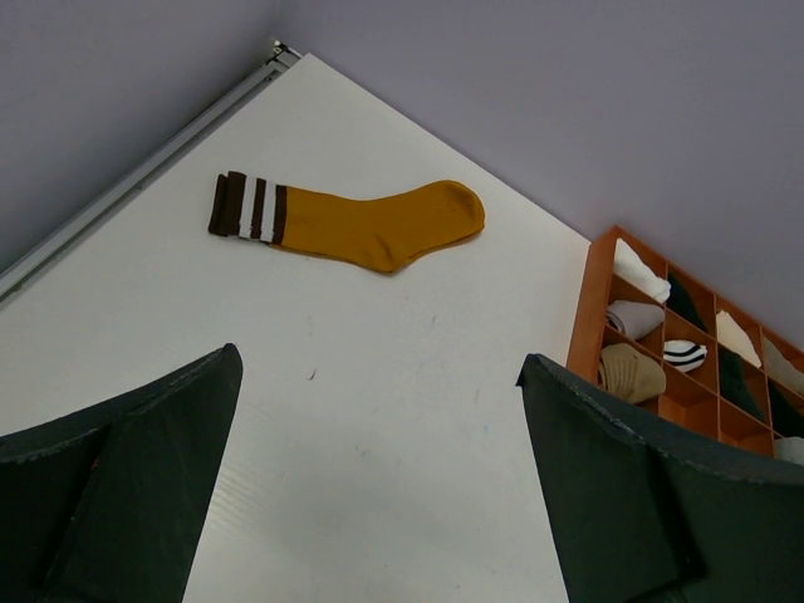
**Question:** Say left or right: where is the gripper relative to the sock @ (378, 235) in the picture?
**Answer:** Right

**Question:** in this photo, which way does the sock have to slide to end up at the striped cuff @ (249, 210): right or left?
**Answer:** Left

